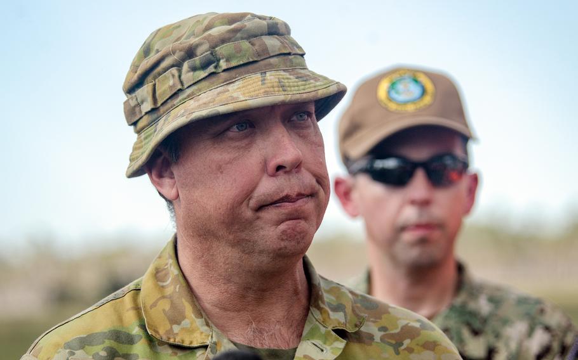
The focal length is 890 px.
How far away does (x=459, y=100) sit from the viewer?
6258 mm

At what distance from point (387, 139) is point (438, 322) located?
4.21 ft

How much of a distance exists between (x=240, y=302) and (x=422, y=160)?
9.01ft

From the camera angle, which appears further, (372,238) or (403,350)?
(372,238)

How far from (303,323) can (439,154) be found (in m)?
2.67

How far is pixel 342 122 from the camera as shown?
21.3ft

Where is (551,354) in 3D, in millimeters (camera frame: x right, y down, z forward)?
(1677, 1118, 5672)

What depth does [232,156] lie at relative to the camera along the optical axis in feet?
10.8

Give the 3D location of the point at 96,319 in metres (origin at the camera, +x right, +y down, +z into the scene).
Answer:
(-0.72, 0.52, 3.30)

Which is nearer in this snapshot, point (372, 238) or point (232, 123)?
point (232, 123)

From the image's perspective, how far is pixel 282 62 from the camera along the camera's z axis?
3.46 m

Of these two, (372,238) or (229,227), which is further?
(372,238)

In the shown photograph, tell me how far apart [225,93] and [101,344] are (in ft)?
3.33

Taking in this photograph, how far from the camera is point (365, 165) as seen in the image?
6.10 metres

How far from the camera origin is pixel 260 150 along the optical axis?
3.28m

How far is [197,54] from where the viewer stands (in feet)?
11.1

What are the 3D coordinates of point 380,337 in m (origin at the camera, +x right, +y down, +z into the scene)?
(0.37, 0.64, 3.58)

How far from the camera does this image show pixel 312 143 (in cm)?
345

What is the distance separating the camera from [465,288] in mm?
6188

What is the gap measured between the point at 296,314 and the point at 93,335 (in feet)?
2.62

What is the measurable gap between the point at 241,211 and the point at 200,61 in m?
0.60
